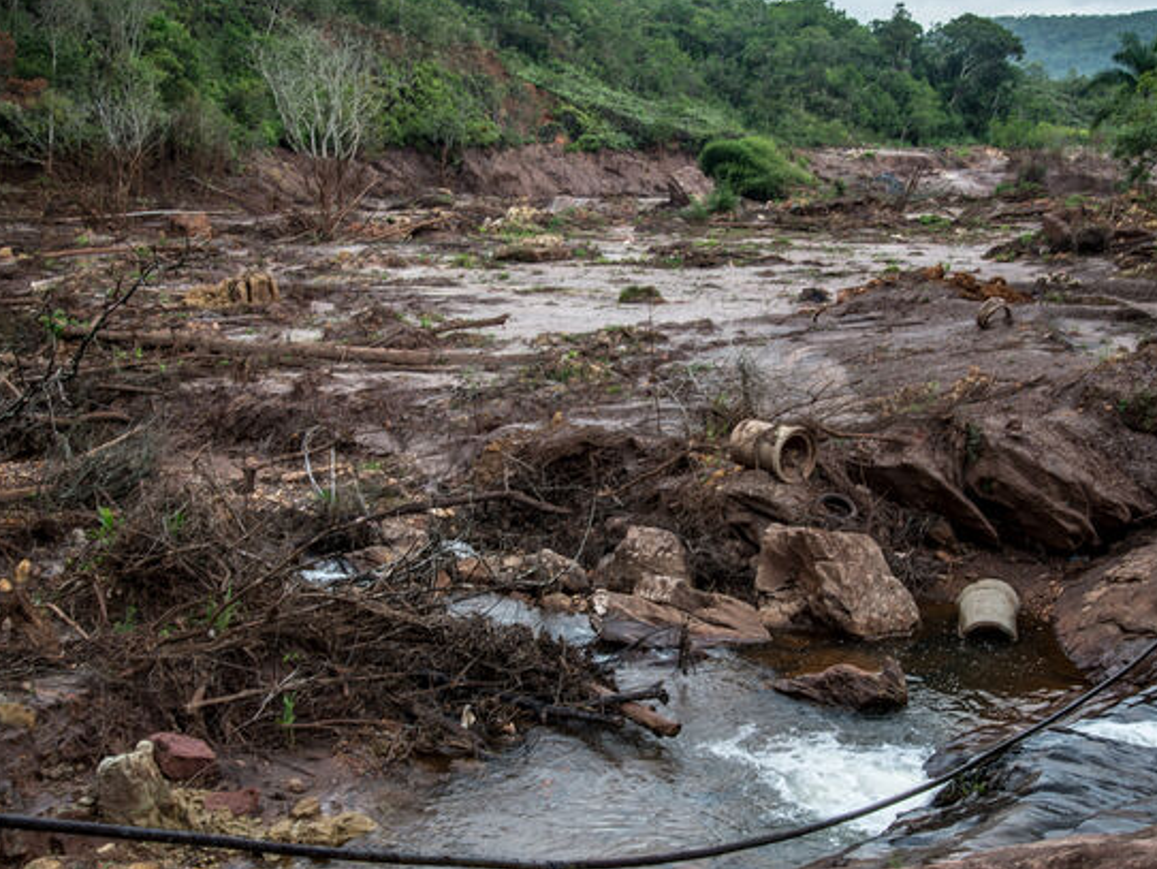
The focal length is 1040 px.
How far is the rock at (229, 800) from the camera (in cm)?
447.3
